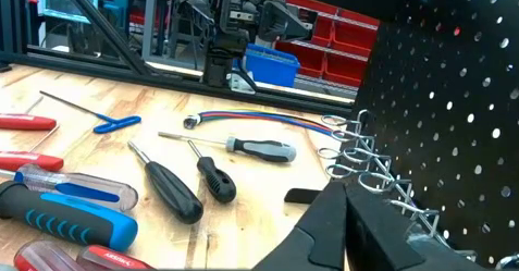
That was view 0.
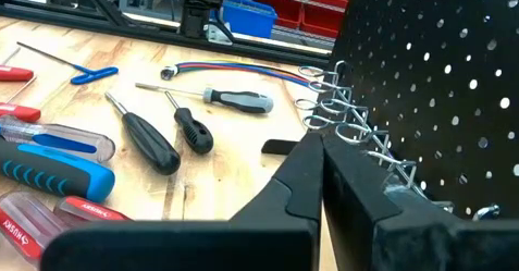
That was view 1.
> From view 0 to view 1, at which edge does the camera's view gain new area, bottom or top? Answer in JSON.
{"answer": "bottom"}
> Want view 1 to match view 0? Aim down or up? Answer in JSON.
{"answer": "up"}
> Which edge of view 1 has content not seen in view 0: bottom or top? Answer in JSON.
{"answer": "bottom"}
